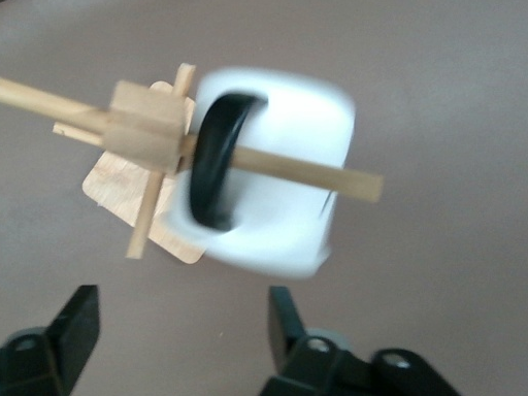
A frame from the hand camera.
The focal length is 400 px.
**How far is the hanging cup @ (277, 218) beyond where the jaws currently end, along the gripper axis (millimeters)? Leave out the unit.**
29

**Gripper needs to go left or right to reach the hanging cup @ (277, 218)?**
right

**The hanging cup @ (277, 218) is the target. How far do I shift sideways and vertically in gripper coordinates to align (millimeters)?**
43 right, 35 up

